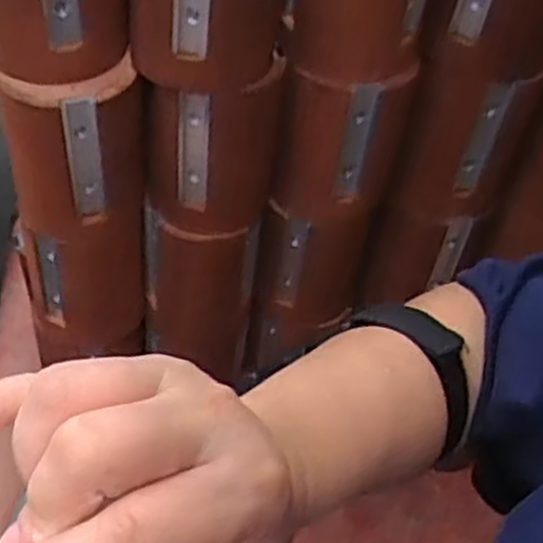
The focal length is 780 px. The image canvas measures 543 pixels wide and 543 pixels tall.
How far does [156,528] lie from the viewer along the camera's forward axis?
7.07 inches

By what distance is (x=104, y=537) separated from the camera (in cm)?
17.7

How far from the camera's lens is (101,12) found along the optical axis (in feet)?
1.329

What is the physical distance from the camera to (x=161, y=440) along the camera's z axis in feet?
0.625

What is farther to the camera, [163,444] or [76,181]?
[76,181]

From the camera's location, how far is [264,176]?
1.580ft

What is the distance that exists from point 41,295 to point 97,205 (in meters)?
0.101

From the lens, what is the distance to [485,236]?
0.540 m

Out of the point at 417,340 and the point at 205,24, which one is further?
the point at 205,24

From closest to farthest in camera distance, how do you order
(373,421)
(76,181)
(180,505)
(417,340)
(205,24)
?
1. (180,505)
2. (373,421)
3. (417,340)
4. (205,24)
5. (76,181)

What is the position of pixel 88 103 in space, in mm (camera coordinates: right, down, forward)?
(-97, -88, 418)

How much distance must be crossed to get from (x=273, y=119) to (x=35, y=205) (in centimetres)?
14.9

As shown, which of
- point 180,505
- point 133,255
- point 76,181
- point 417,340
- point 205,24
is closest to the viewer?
point 180,505

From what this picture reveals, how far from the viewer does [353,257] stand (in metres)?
0.547

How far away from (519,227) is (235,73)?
8.93 inches

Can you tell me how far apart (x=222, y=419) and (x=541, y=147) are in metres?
0.365

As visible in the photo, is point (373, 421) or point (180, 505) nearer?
point (180, 505)

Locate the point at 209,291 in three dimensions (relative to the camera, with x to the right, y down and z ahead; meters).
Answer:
(-0.045, 0.015, 0.557)

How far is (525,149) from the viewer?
1.643ft

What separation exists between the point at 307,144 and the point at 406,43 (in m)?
0.078

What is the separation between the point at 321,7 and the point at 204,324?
0.790 feet

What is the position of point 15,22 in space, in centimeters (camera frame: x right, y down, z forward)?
(-12.9, -12.4, 40.0)

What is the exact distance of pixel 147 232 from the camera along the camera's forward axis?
51.5cm
